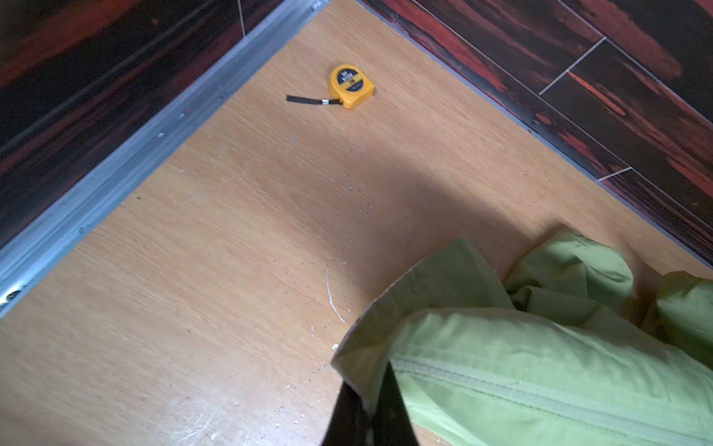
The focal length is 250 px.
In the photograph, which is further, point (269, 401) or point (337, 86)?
point (337, 86)

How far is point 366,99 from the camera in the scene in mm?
413

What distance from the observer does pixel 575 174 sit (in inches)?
18.72

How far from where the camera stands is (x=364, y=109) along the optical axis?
16.02 inches

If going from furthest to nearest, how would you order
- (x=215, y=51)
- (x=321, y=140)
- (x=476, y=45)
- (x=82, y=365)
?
(x=476, y=45) → (x=215, y=51) → (x=321, y=140) → (x=82, y=365)

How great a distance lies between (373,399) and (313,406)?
0.256 metres

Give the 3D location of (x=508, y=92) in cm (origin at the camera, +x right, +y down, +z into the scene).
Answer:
(29.6, -23.6, 48.1)

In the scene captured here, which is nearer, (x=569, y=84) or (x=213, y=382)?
(x=213, y=382)

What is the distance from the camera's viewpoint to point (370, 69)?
1.424 feet

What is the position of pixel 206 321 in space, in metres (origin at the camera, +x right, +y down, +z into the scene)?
(-0.162, 0.100, 0.278)

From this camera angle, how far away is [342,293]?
0.317 m

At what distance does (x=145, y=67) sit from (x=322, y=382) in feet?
1.352

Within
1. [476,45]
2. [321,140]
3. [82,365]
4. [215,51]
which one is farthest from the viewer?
[476,45]

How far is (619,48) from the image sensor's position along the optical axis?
0.350 metres

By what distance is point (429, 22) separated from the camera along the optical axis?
1.524ft

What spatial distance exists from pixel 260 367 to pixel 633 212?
722 millimetres

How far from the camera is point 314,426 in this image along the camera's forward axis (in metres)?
0.271

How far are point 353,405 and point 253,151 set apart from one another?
1.104ft

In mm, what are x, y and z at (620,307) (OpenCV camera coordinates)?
(455, 135, 409)

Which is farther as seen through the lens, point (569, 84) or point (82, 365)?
point (569, 84)

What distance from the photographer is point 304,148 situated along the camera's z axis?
1.191 feet

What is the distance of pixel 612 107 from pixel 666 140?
0.337 feet

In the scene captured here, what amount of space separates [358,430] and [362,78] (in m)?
0.425
